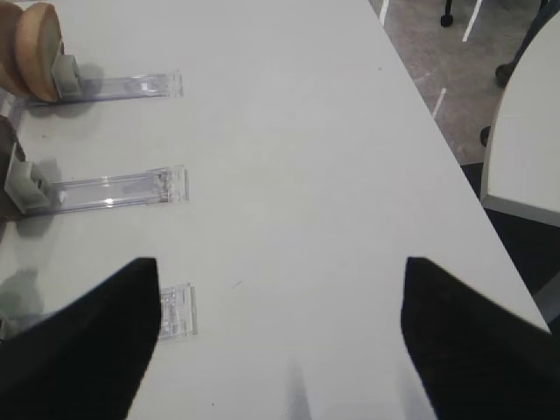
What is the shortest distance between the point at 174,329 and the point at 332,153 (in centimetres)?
23.0

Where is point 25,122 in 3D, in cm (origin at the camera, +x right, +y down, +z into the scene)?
(-26.8, -7.8, 45.0)

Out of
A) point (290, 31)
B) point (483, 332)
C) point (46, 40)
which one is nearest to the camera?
point (483, 332)

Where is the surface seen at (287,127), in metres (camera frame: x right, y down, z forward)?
(0.005, -0.075, 0.463)

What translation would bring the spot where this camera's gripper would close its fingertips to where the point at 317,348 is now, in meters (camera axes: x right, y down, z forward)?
(0.026, 0.088, 0.195)

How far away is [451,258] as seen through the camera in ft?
1.217

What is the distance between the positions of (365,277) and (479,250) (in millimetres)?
107

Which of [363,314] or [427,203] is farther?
[427,203]

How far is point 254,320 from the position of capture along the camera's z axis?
1.077ft

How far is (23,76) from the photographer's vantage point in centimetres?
41.1

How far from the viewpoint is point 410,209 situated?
0.401 meters

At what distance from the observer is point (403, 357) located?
1.040 ft

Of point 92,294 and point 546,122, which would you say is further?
point 546,122

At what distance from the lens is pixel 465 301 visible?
9.2 centimetres

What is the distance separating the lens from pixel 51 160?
419mm

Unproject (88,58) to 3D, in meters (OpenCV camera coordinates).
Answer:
(-0.234, -0.167, 0.520)

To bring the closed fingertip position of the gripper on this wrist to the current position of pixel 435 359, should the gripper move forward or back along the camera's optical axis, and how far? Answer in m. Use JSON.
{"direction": "back", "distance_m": 0.022}

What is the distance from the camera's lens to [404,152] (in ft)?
1.461

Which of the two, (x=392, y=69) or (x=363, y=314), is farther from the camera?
(x=392, y=69)

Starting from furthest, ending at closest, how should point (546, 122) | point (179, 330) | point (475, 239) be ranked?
point (546, 122) > point (475, 239) > point (179, 330)

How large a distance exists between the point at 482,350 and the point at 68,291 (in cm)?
33.2

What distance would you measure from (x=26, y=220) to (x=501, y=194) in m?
0.443

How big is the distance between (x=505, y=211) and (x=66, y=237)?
41.9cm

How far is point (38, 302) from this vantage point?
1.086 ft

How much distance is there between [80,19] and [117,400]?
598 mm

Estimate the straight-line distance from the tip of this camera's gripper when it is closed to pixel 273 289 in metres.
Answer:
0.229

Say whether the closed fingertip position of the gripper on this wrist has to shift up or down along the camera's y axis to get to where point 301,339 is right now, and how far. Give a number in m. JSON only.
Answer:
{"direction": "down", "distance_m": 0.082}
